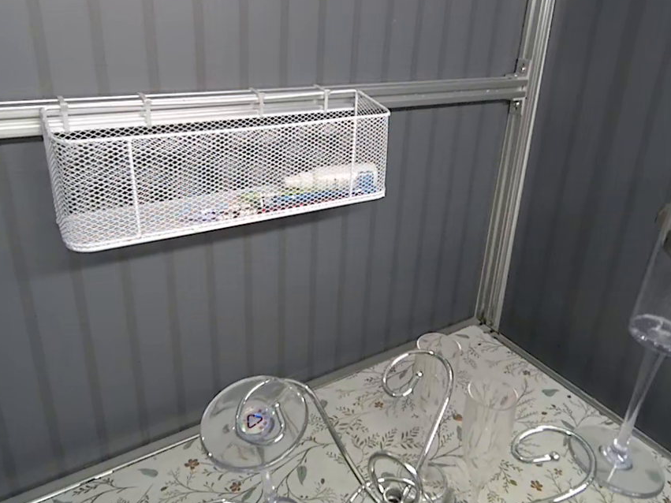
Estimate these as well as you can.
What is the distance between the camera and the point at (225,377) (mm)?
848
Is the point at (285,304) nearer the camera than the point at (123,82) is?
no
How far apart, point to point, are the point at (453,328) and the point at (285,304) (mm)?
410
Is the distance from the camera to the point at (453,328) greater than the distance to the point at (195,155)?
yes
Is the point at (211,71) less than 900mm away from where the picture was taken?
yes
